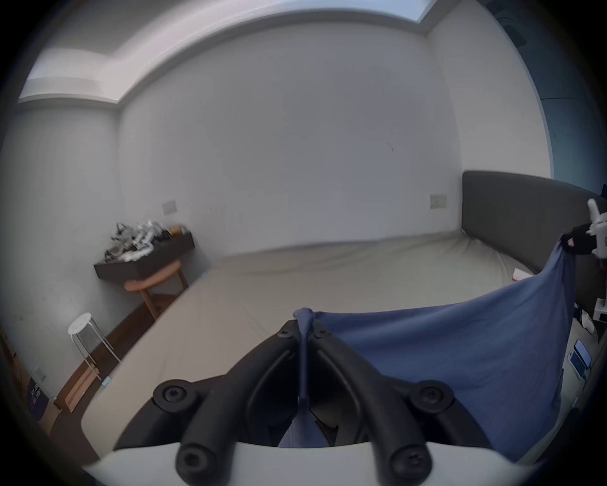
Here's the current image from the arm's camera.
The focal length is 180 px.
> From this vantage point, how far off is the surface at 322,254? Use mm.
1109 millimeters.
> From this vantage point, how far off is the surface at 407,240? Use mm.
1134 millimeters.
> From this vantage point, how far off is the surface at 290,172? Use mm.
1136 millimeters.
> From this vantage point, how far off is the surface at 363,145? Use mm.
1043 millimeters.
